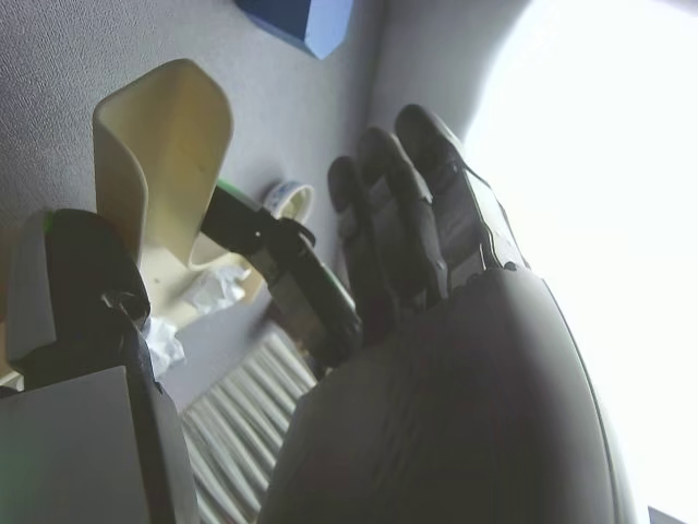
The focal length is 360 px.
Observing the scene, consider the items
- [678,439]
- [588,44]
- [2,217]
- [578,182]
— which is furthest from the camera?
[678,439]

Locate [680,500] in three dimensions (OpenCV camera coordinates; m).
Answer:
(0.441, 0.319, 0.502)

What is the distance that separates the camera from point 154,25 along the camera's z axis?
125 mm

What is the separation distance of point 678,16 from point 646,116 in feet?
0.229

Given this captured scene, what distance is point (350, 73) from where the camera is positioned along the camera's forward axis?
259 mm

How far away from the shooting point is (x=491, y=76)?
24.3 centimetres

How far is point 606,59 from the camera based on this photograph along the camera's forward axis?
0.705 ft

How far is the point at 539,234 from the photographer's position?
34.1cm

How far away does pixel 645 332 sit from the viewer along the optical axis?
1.208ft

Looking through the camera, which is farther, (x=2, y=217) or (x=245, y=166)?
(x=245, y=166)

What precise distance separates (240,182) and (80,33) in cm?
11.3

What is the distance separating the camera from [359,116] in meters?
0.305

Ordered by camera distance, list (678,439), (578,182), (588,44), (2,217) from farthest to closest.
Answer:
(678,439)
(578,182)
(588,44)
(2,217)

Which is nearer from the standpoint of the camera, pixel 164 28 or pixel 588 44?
pixel 164 28

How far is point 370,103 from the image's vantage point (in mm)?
309

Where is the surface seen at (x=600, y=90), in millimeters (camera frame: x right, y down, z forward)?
(147, -122, 231)

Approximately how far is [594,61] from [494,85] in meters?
0.060

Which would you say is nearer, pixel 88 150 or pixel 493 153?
pixel 88 150

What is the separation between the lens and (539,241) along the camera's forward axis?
13.64 inches

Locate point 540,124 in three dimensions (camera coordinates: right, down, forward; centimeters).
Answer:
(12.3, -11.3, 26.4)

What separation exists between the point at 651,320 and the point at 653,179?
0.164 meters

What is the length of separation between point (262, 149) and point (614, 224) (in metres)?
0.286

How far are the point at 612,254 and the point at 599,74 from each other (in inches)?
6.48
